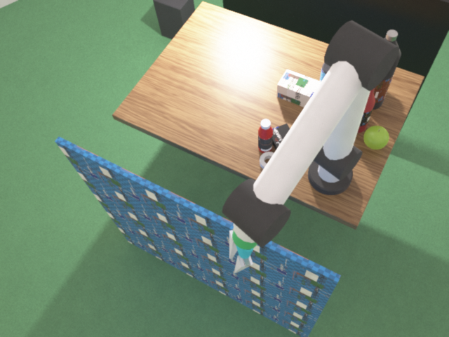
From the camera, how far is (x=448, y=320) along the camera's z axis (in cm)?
195.3

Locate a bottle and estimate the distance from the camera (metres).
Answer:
(265, 136), 1.424 metres

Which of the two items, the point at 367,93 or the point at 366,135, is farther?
the point at 366,135

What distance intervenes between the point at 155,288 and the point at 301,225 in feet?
2.476

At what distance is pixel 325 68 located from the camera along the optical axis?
1530 millimetres

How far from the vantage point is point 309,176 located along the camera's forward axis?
1.434m

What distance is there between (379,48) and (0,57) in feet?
8.805

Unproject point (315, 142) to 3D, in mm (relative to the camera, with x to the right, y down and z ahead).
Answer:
(191, -54, 957)

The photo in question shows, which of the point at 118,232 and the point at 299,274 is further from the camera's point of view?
the point at 118,232

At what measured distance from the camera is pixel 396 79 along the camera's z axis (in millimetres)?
1624

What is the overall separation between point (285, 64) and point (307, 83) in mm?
174

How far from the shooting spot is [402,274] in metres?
2.060

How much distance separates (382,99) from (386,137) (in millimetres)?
158

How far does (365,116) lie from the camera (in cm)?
144.3

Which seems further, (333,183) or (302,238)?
(302,238)

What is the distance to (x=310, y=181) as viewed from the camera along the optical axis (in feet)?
4.700

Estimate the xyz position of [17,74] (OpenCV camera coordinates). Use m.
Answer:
(-1.277, -0.579, 2.816)

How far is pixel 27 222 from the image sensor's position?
231.8 cm
